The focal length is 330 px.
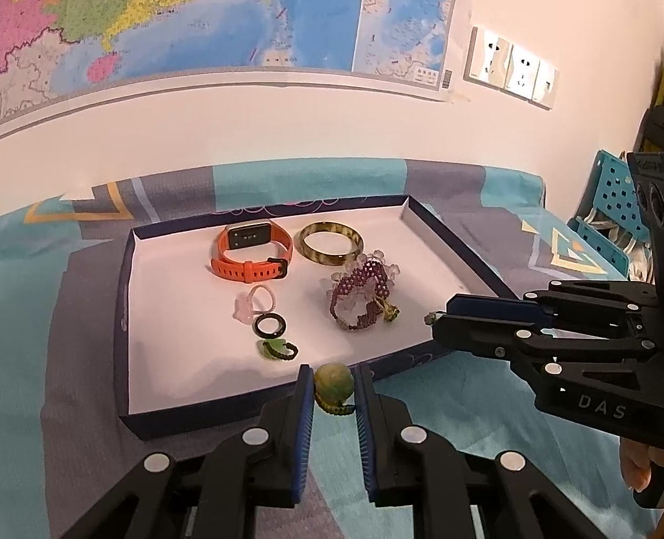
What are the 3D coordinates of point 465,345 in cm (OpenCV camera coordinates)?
(6.6, 3.7, 14.8)

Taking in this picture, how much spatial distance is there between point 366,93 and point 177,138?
0.227m

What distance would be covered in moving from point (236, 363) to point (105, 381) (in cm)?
9.4

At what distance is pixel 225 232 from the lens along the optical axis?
10.80 inches

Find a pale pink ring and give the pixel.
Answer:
[257, 302]

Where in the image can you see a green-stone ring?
[277,351]

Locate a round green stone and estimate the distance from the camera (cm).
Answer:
(334, 381), 11.7 cm

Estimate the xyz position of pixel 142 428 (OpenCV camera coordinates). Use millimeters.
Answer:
(-102, 83, 137)

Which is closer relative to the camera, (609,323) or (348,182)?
(609,323)

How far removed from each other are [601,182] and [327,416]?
3.103 feet

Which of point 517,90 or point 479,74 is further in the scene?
point 517,90

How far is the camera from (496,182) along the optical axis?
0.510m

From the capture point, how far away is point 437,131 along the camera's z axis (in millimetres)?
429

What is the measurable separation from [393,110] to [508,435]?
0.384 meters

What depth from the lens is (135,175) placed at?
0.306 m

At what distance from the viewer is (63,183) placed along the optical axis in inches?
10.42

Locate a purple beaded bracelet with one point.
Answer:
[361, 294]

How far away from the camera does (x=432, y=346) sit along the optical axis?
202 millimetres

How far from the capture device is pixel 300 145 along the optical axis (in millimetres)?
370

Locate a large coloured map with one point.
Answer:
(170, 19)

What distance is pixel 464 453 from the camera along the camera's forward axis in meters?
0.071

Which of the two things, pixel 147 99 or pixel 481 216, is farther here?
pixel 481 216

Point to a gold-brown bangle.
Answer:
(330,242)
